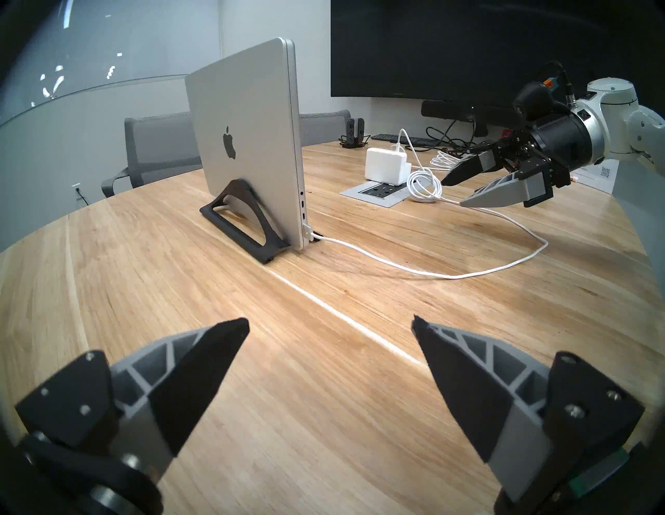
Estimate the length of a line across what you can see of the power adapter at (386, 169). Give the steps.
Real span ≈ 7.5 cm
Endpoints: (385, 182), (390, 149)
Apparent span = sqrt((390 - 385)^2 + (182 - 149)^2) = 33 px
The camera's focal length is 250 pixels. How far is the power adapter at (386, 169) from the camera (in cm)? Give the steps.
Depth = focal length * real span / apparent span = 250 * 7.5 / 33 = 56.8 cm
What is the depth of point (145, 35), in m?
1.52
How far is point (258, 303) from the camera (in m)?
0.25
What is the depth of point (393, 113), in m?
1.30
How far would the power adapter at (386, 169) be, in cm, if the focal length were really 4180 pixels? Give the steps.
Depth = focal length * real span / apparent span = 4180 * 7.5 / 33 = 950.0 cm
